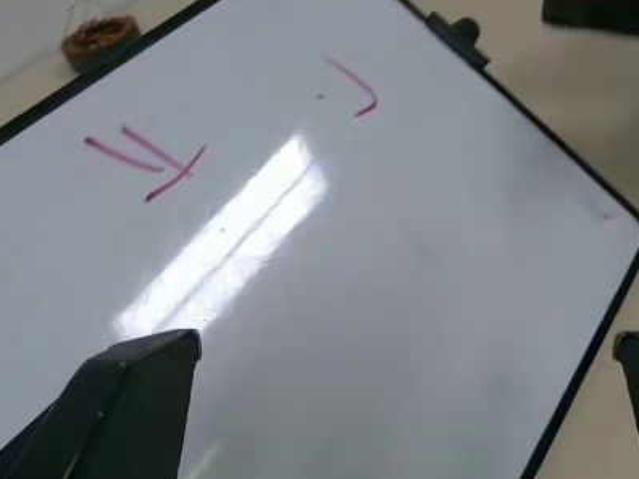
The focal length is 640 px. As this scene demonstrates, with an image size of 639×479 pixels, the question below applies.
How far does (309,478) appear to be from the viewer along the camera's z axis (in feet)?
0.607

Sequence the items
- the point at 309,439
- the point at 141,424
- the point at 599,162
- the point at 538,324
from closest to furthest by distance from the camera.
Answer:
the point at 141,424 < the point at 309,439 < the point at 538,324 < the point at 599,162

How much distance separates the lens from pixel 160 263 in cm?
20.3

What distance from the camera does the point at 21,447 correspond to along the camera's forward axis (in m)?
0.065

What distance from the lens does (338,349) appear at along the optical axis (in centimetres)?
20.7

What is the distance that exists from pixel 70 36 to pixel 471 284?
1.726 feet

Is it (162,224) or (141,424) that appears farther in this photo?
(162,224)

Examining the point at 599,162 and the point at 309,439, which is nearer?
the point at 309,439

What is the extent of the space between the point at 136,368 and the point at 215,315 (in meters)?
0.124

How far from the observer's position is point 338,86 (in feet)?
0.849

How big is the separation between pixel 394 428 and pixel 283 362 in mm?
42

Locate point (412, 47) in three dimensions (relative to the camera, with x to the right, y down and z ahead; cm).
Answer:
(4.0, -8.3, 28.3)

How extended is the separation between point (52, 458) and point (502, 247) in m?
0.211

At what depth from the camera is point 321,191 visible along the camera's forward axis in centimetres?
23.4

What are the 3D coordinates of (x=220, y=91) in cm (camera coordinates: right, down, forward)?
(-3.6, -5.3, 24.0)

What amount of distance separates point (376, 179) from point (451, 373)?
78 mm

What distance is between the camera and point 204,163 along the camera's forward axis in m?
0.224

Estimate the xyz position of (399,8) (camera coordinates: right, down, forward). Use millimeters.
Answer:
(36, -102, 291)

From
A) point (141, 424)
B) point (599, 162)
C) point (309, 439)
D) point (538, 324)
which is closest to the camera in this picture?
point (141, 424)

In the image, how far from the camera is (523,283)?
0.244 metres

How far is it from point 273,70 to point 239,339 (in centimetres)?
11.0

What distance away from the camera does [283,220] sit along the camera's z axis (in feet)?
0.733
